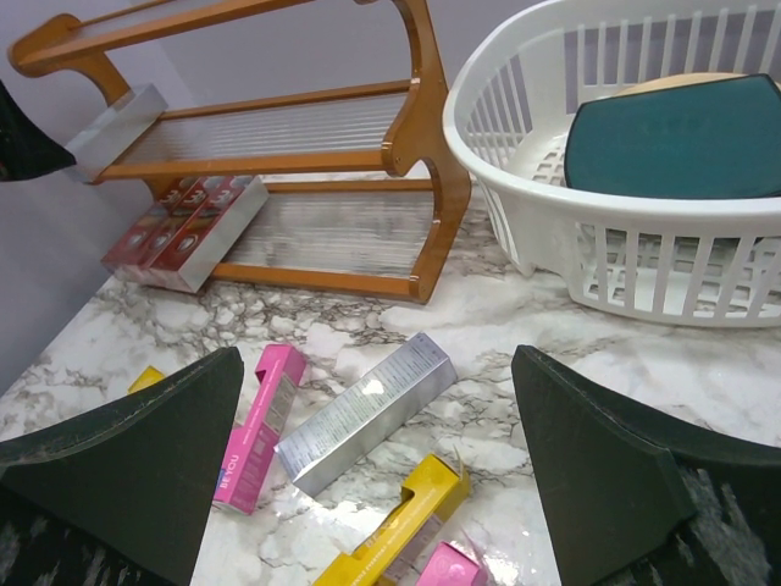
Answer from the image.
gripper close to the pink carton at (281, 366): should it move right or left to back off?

right

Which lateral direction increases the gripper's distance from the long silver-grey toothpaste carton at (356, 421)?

right

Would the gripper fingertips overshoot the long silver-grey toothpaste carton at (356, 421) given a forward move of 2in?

No

